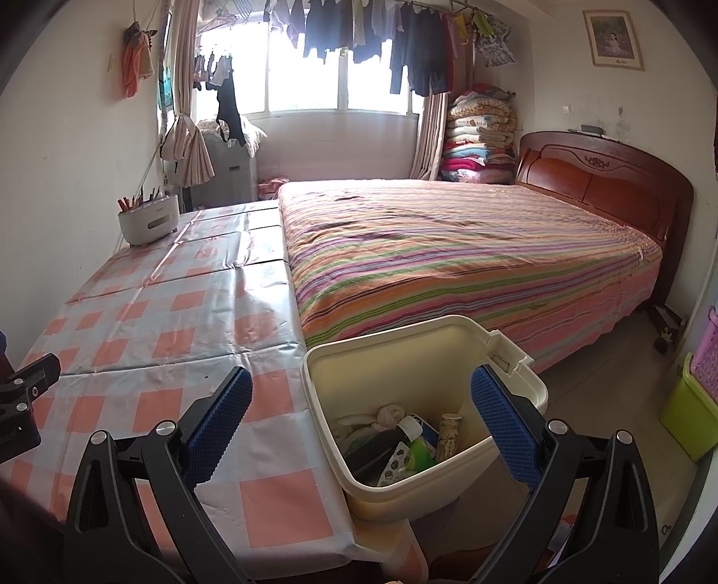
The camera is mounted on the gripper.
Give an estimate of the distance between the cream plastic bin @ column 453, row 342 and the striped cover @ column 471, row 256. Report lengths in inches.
Approximately 9.6 in.
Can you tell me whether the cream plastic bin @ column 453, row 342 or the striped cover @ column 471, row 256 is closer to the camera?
The cream plastic bin, it seems.
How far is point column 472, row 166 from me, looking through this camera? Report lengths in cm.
Point column 472, row 166 sits about 224.5 cm away.
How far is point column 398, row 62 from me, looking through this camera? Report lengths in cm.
Roughly 187.8 cm.
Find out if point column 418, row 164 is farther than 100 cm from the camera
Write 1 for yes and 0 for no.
1
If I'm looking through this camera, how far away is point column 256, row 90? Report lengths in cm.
Somewhere near 201.5 cm.
